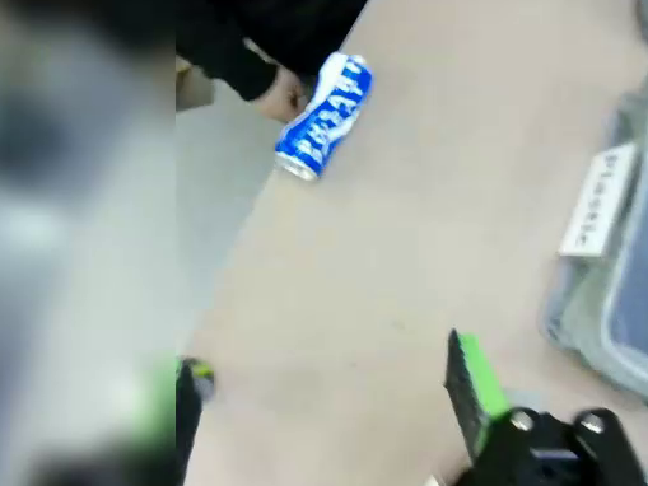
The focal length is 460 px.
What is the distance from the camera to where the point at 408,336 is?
16.95 inches

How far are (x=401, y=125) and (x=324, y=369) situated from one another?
10.29 inches

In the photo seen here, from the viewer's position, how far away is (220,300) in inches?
18.87

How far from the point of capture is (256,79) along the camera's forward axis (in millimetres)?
582

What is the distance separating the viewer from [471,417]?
0.116 meters

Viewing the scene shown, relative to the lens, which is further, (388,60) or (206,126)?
(206,126)

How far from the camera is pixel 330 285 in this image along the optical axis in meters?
0.456

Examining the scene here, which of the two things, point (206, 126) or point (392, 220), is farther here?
point (206, 126)

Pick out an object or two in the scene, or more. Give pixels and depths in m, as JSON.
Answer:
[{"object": "blue can", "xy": [324, 117], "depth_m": 0.447}]

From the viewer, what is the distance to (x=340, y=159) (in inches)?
18.78

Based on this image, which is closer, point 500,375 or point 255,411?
point 500,375

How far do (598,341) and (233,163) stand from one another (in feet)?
4.511

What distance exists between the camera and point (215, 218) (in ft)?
4.896

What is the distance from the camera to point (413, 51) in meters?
0.481

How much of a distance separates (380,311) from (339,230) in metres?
0.090

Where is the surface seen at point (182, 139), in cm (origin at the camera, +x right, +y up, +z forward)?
(-50.8, 37.5, 158.5)

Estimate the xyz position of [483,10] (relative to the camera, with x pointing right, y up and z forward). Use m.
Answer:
(0.190, 0.269, 0.472)

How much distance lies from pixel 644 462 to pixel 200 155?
4.986ft
